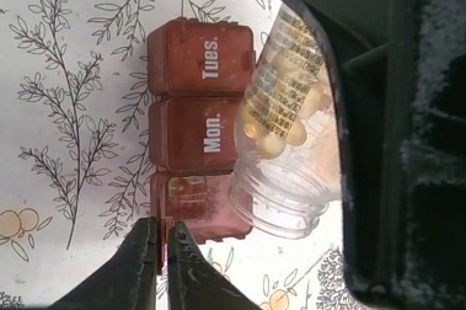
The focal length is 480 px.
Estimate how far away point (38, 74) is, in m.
0.18
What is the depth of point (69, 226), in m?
0.19
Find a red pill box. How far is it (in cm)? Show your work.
Pixel: (197, 58)
Opposite edges: (201, 22), (201, 95)
Span in the image = 95 - 22 = 73 px
Real span: about 2.7 cm
Distance = focal length * real span / span in the image = 480 * 2.7 / 73 = 17.8 cm
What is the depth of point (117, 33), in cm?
19.2
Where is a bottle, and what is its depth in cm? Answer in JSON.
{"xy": [287, 167], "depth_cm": 14.7}
